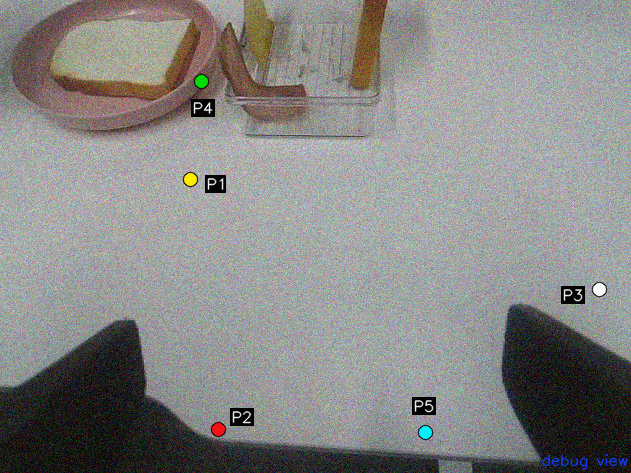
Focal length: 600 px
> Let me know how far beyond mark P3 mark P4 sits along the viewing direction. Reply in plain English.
0.108 metres, approximately.
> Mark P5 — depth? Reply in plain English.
It's roughly 0.334 metres from the lens.
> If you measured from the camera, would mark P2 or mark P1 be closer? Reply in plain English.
It looks like mark P2 is nearer.
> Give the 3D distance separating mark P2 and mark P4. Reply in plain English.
~0.282 metres
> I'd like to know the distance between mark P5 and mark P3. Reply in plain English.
Somewhere around 0.149 metres.
